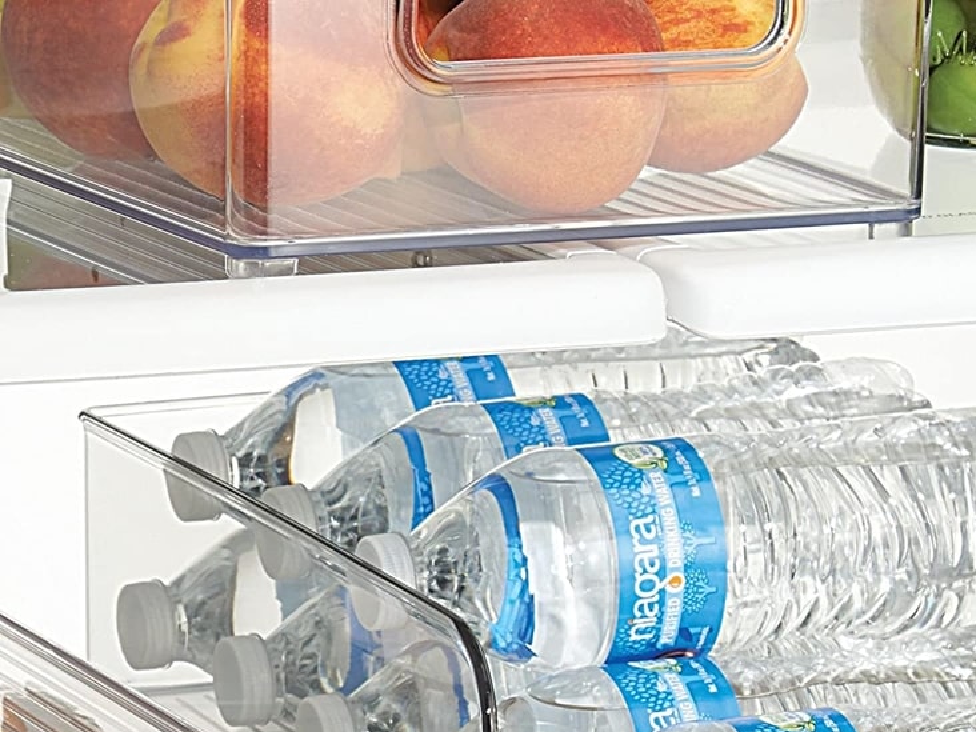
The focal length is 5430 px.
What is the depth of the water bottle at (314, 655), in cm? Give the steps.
Endpoints: (215, 700), (405, 606)
Real size ≈ 6.0 cm
Apparent size = √((405 − 215)² + (700 − 606)²) = 212 px
Distance from the camera = focal length × real size ÷ apparent size = 5430 × 6.0 ÷ 212 = 153.7 cm
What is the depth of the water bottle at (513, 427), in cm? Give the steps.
Endpoints: (278, 511), (880, 360)
Real size ≈ 17.6 cm
Apparent size = √((880 − 278)² + (511 − 360)²) = 621 px
Distance from the camera = focal length × real size ÷ apparent size = 5430 × 17.6 ÷ 621 = 153.9 cm
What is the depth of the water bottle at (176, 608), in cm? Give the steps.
Endpoints: (115, 616), (252, 549)
Real size ≈ 4.4 cm
Apparent size = √((252 − 115)² + (616 − 549)²) = 153 px
Distance from the camera = focal length × real size ÷ apparent size = 5430 × 4.4 ÷ 153 = 156.2 cm
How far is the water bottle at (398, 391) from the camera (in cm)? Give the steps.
Endpoints: (174, 505), (797, 342)
Real size ≈ 18.8 cm
Apparent size = √((797 − 174)² + (505 − 342)²) = 644 px
Distance from the camera = focal length × real size ÷ apparent size = 5430 × 18.8 ÷ 644 = 158.5 cm
